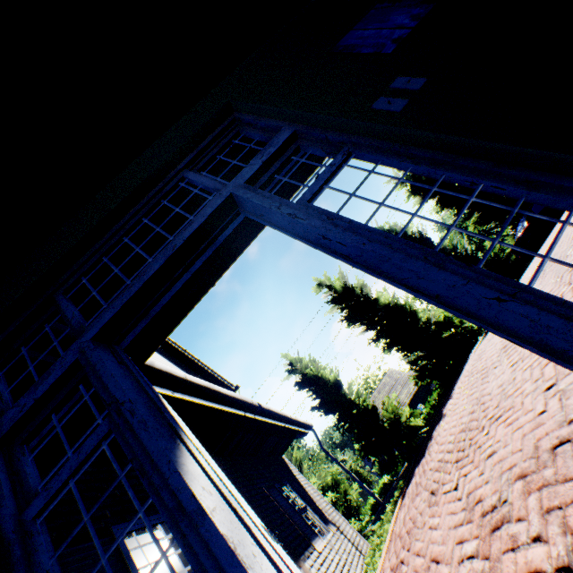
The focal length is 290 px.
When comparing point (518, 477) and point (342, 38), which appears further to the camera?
point (518, 477)

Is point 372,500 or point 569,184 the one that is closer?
point 569,184

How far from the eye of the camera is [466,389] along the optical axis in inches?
271

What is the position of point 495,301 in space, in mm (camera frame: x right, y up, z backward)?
(733, -52, -1004)

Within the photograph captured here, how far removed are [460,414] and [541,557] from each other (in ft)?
16.5

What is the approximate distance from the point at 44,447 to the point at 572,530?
4041mm

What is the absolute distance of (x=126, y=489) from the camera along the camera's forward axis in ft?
11.7

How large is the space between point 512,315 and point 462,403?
6824 mm

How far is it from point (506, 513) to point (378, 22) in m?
3.83

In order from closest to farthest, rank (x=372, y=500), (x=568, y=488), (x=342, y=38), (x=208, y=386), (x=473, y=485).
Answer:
(x=568, y=488) < (x=342, y=38) < (x=473, y=485) < (x=208, y=386) < (x=372, y=500)

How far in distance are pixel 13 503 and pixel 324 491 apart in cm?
1629

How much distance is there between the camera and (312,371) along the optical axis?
56.7 ft

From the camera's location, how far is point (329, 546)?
20.6ft

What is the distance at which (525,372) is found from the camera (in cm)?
372

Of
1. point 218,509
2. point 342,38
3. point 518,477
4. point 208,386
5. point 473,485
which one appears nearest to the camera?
point 218,509

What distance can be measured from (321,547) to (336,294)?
14.2m

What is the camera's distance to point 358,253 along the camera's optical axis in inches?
52.1

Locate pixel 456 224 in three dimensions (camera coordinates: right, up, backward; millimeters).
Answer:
(26519, 9726, -44781)

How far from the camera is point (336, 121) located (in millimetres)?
1710

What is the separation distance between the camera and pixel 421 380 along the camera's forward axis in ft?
51.7

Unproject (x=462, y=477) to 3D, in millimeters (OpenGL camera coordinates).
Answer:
(2287, -2485, -3725)

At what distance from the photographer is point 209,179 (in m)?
1.97
